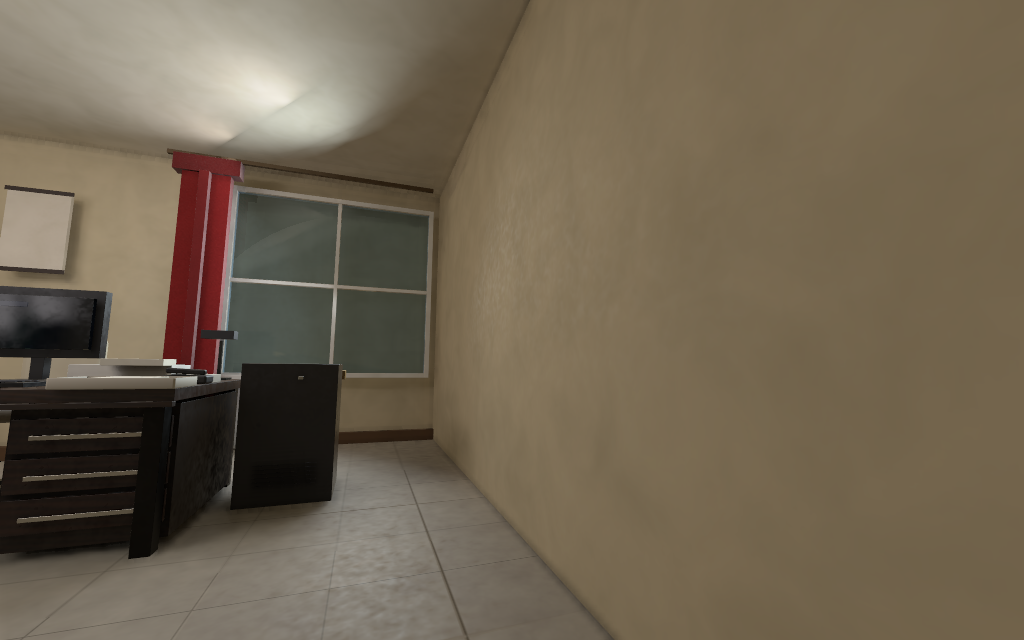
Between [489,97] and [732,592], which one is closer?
[732,592]

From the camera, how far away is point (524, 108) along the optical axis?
7.832 ft

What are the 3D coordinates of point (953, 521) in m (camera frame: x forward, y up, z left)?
(0.590, -0.290, -0.636)

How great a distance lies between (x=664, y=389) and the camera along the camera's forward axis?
116.8 cm

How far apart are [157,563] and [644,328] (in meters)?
2.300

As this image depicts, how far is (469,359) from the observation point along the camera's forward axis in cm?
335.4

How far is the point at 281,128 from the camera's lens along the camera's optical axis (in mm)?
3716

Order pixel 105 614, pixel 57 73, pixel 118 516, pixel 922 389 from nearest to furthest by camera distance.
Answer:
pixel 922 389
pixel 105 614
pixel 118 516
pixel 57 73

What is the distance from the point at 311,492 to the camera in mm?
2618

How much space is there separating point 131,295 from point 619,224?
16.180 feet

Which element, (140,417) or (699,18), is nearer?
(699,18)

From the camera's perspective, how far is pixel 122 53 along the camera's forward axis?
282.9 centimetres

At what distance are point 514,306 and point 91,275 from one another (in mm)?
4416

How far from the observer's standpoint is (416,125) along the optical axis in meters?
3.646

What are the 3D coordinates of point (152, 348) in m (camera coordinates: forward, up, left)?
(4.084, -0.285, 3.589)

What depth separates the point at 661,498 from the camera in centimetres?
115.8

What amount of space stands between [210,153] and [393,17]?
2884 mm

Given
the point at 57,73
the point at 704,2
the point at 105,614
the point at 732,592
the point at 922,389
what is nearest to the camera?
the point at 922,389

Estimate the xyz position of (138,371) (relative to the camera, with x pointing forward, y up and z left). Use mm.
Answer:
(2517, -317, 2298)

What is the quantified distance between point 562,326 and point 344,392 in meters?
3.635

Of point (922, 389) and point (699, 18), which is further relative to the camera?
point (699, 18)

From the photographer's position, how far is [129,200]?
4.140 metres

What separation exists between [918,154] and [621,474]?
3.519 feet
